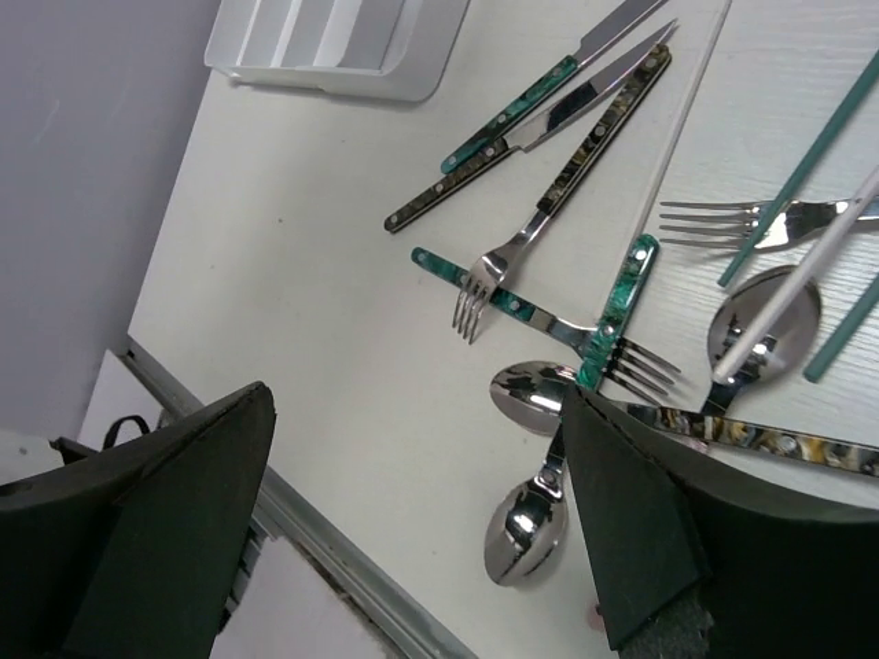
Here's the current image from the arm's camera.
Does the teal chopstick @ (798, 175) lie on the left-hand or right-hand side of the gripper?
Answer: right
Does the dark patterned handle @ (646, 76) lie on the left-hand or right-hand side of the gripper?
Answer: right
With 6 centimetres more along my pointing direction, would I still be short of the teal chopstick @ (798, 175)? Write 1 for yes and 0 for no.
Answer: 1
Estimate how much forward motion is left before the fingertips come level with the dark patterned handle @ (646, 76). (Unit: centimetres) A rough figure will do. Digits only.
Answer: 23
